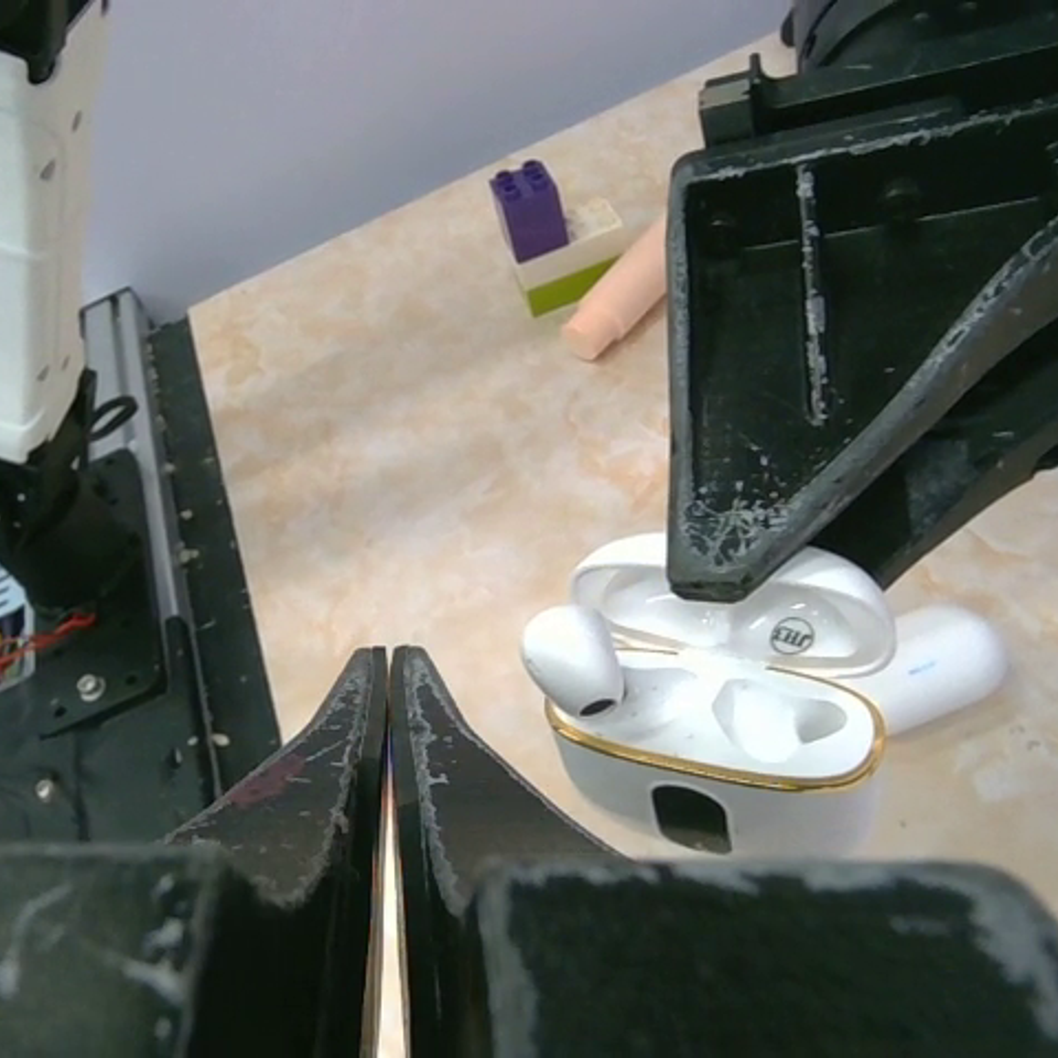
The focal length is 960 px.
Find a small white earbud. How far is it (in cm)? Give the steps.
Location: (569, 655)
Opposite edges: (555, 609), (587, 717)
Apparent size = √((587 − 555)² + (717 − 609)²) = 113 px
Physical size ≈ 1.8 cm
Depth = focal length × physical size / apparent size = 960 × 1.8 / 113 = 15.3 cm
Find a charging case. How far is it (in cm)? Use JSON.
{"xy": [730, 754], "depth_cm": 14.4}
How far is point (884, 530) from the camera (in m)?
0.170
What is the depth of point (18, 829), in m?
0.443
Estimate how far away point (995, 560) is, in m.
0.380
